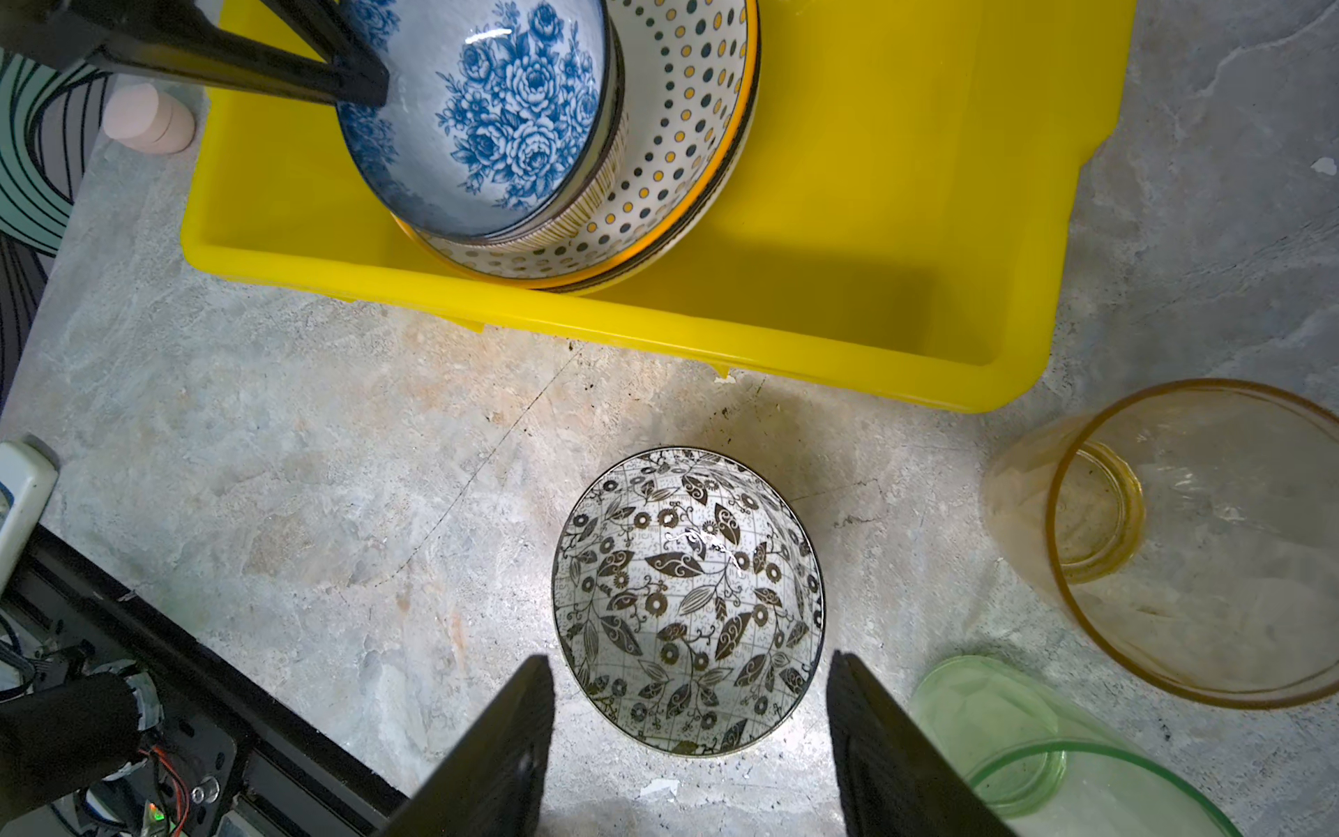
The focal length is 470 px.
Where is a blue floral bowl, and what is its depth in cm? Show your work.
Location: (485, 152)
Edges: (340, 124), (625, 124)
Apparent size = 625 − 340 = 285 px
True size ≈ 11.5 cm
Distance from the camera = focal length × true size / apparent size = 470 × 11.5 / 285 = 19.0 cm
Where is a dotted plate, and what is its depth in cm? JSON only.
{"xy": [690, 42], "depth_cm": 23.6}
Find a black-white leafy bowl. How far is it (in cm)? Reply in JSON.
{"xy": [685, 562], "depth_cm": 24.7}
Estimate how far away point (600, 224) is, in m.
0.243
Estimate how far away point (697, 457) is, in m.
0.204
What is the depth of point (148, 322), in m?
0.365
